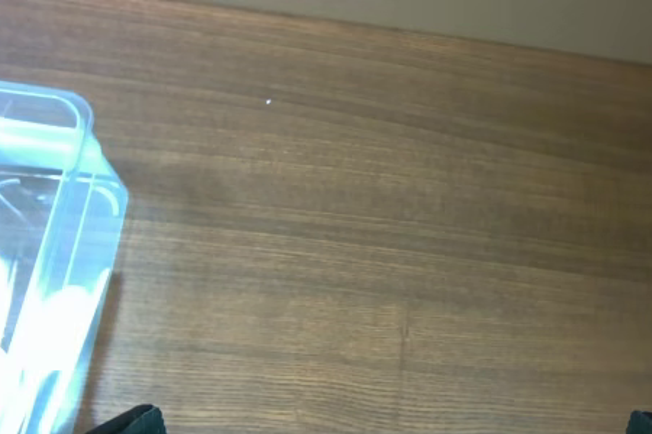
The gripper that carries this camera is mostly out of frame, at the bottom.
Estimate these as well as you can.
Input: Figure out whether the container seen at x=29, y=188 lies left or right of the hand.
(A) left
(B) right
Output: A
Input: Tool tip moves 20 in along its heading. Still short of the container afterwards?
(A) Yes
(B) No
Output: B
